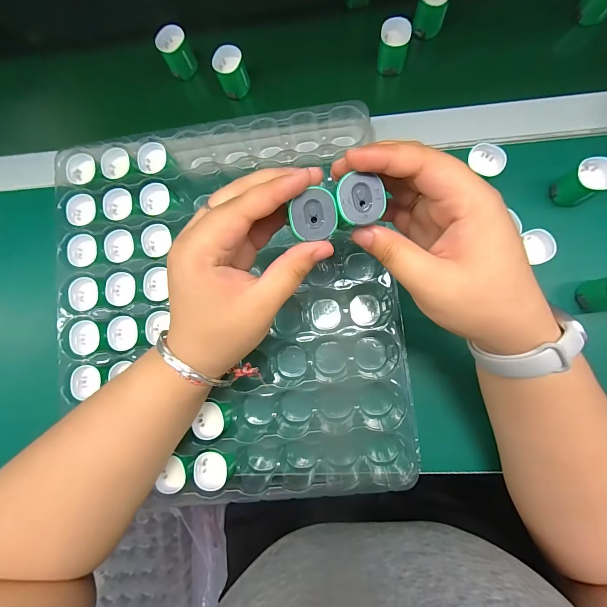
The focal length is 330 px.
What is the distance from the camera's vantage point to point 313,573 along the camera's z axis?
0.209 m

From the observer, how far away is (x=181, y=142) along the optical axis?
0.312 m

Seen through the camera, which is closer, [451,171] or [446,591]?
[451,171]

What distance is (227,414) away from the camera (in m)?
0.281

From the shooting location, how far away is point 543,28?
365 millimetres

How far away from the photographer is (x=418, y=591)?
0.192m

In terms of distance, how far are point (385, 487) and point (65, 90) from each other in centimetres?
150.8

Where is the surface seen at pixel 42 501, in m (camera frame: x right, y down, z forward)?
(-0.163, 0.123, 0.203)

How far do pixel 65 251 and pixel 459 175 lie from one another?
1.069 ft

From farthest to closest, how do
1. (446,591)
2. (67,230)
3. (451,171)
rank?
(67,230), (446,591), (451,171)

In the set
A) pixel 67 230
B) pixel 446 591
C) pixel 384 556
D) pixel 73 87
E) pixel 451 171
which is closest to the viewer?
pixel 451 171

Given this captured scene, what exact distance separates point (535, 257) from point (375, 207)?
17.6 centimetres

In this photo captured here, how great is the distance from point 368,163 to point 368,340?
0.175m

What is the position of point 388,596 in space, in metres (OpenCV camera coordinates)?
(0.050, 0.172, 0.191)

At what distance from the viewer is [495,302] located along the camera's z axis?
0.169m

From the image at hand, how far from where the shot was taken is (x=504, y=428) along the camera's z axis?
9.25 inches

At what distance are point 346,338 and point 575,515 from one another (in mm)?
198

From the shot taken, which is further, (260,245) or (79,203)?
(79,203)

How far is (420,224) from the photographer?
210 mm

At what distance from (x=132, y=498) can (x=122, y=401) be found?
0.266 ft

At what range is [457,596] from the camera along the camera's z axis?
0.187m

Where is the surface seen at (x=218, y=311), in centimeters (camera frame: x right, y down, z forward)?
(-4.7, 0.5, 18.2)

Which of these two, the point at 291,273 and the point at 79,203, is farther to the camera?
the point at 79,203
